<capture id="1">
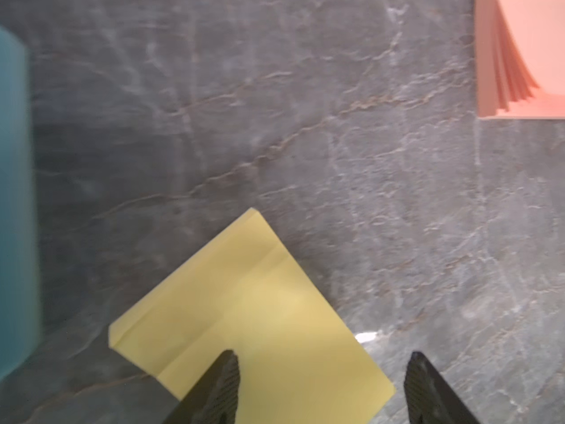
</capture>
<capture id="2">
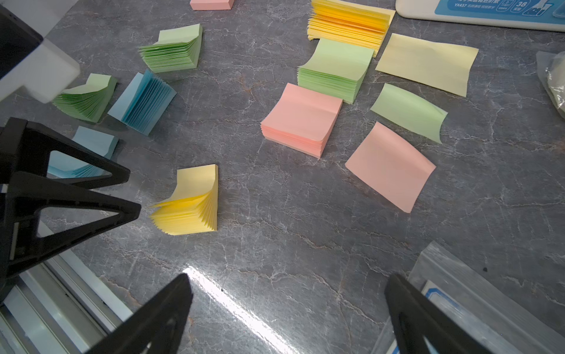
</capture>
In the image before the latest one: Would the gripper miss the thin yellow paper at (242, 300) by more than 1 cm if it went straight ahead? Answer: Yes.
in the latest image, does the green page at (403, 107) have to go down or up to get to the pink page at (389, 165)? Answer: Down.
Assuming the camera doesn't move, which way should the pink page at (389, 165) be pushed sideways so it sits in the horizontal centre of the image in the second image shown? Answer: Left.
